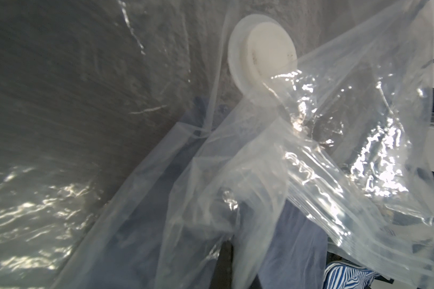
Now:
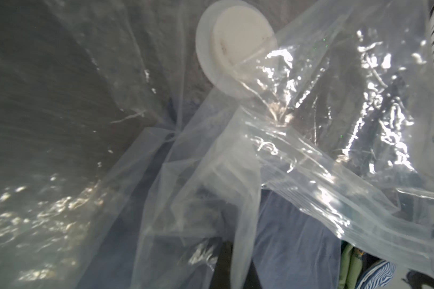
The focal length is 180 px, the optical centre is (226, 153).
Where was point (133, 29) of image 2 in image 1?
[182, 26]
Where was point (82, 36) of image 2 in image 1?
[133, 22]
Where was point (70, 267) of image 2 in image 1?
[66, 261]
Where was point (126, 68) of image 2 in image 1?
[167, 61]
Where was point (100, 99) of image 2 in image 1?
[136, 87]
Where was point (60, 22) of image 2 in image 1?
[116, 2]
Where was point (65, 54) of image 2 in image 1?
[113, 35]
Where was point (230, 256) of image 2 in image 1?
on the gripper
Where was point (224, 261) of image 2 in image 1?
on the gripper
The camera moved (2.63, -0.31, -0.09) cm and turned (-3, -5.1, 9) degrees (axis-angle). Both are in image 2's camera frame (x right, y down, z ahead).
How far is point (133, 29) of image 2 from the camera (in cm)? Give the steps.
Same point in image 1: (182, 26)
Lens distortion: small, but non-square pixels can throw off triangulation
Depth ≈ 10.3 cm
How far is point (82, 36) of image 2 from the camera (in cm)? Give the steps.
Same point in image 1: (133, 22)
Lens distortion: small, but non-square pixels can throw off triangulation
Depth ≈ 9.3 cm
